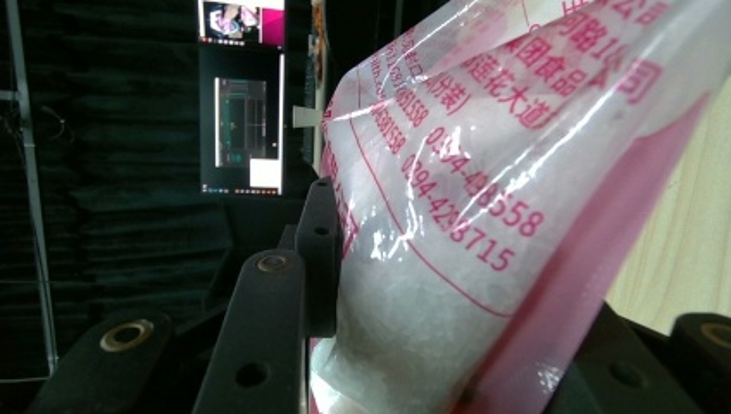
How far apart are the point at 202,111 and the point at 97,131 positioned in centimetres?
73.8

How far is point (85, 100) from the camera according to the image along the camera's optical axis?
6.666ft

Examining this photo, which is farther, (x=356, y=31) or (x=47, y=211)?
(x=47, y=211)

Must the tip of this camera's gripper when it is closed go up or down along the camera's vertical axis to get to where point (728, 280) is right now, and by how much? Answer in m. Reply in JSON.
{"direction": "down", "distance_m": 0.037}

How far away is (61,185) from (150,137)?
582 millimetres

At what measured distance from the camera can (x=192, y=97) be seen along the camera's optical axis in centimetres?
207.2

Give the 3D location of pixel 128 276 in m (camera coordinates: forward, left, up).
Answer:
(2.249, 1.435, -0.420)

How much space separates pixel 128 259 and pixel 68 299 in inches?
17.37

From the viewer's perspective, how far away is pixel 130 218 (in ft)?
7.173

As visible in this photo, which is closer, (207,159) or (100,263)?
(207,159)

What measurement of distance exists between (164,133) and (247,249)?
808mm

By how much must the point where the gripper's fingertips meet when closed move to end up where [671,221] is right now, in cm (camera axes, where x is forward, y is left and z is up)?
(11.5, -17.7, -0.7)

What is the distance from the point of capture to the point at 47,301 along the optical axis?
87.72 inches

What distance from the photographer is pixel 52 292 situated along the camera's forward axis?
7.283ft

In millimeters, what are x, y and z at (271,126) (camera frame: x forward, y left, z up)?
(1847, 464, 398)

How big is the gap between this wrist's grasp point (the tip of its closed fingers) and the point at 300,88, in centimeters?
185.2

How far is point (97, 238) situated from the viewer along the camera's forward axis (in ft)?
7.178

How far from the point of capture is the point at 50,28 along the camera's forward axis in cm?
193.5

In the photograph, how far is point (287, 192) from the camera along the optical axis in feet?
6.309

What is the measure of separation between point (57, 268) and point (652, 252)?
282.0 cm

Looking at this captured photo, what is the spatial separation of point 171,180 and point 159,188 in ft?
0.290

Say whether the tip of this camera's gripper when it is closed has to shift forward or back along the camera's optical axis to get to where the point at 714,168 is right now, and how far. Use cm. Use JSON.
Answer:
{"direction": "forward", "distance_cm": 9.3}

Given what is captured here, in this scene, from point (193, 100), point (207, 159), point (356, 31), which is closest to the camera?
point (356, 31)

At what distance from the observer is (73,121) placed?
2047 mm

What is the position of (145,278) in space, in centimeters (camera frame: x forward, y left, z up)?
(226.2, 133.7, -43.3)

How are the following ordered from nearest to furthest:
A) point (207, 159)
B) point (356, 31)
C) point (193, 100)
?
point (356, 31) → point (207, 159) → point (193, 100)

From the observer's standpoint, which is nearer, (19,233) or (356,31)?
(356,31)
